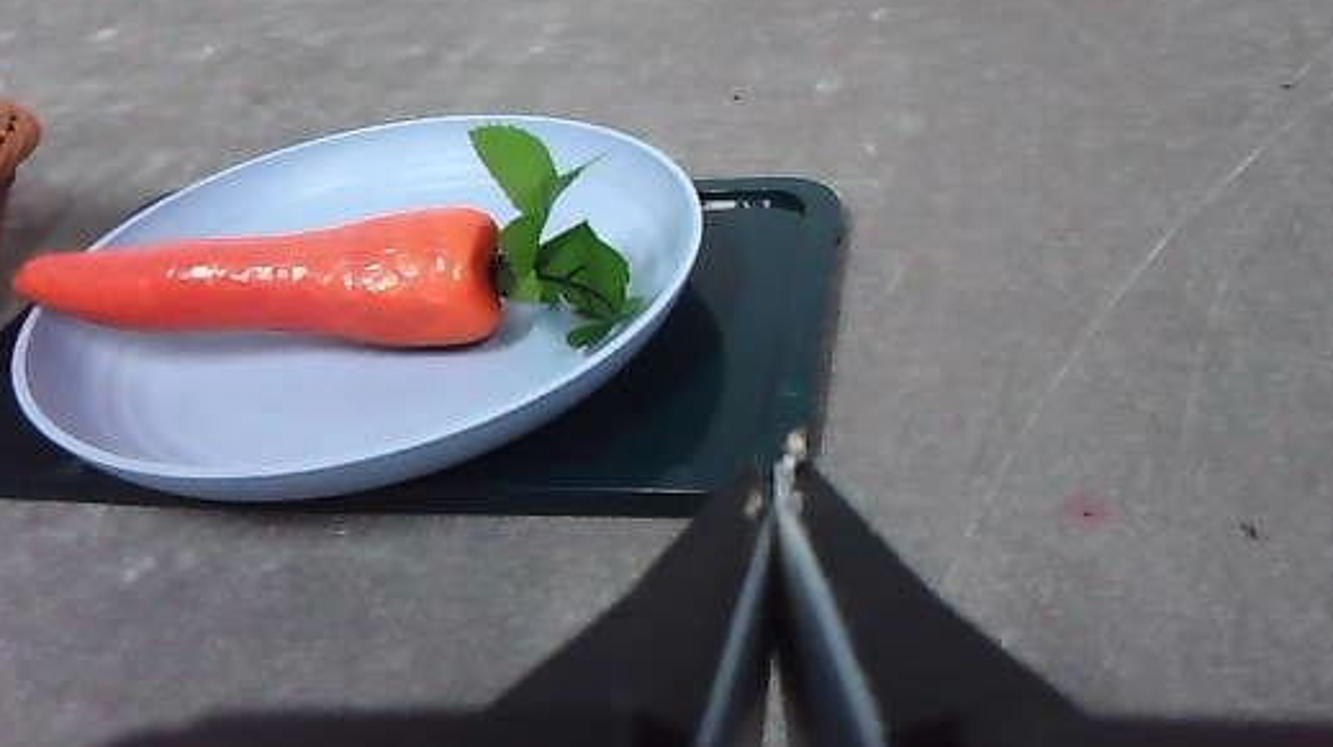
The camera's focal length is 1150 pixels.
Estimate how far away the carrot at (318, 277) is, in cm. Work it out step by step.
True size ≈ 14.0 cm
Opposite edges: (16, 277), (489, 277)
Size in pixels = 489 - 16 = 473 px
Distance = focal length · true size / size in pixels = 1150 · 14.0 / 473 = 34.0 cm
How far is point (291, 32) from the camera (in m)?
0.623
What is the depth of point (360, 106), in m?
0.537
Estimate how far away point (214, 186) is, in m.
0.411
